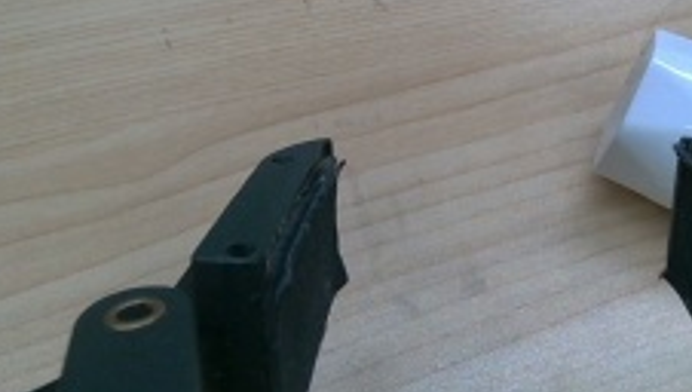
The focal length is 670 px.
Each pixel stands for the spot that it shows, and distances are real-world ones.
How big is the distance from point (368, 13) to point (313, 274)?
0.421 feet

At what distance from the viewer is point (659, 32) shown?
0.455 feet

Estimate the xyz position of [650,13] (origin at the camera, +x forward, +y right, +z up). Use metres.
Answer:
(0.191, 0.094, 0.056)

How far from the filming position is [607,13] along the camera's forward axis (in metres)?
0.192

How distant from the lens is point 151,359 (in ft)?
0.215

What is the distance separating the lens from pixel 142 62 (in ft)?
0.652

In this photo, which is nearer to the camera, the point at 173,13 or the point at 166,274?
the point at 166,274

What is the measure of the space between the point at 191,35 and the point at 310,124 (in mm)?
50

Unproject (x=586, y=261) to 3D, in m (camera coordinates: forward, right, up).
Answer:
(0.154, 0.058, -0.016)

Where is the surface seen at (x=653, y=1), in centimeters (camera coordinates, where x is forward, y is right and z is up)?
(19.4, 9.6, 6.1)

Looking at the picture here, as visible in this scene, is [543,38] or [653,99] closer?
[653,99]

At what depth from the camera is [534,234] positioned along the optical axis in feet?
0.523

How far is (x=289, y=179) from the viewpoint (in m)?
0.091

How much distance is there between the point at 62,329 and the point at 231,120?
64 millimetres

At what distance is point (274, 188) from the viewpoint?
89 millimetres

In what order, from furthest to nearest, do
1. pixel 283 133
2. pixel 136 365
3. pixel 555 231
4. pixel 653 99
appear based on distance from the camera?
1. pixel 283 133
2. pixel 555 231
3. pixel 653 99
4. pixel 136 365

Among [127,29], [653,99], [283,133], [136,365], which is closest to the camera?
[136,365]

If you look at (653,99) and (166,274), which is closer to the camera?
(653,99)

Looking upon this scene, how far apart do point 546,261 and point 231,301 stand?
10.1 cm

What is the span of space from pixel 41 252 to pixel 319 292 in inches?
4.02

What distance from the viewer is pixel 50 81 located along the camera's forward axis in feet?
0.651

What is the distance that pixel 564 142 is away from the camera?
0.562ft

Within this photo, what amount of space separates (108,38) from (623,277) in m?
0.160
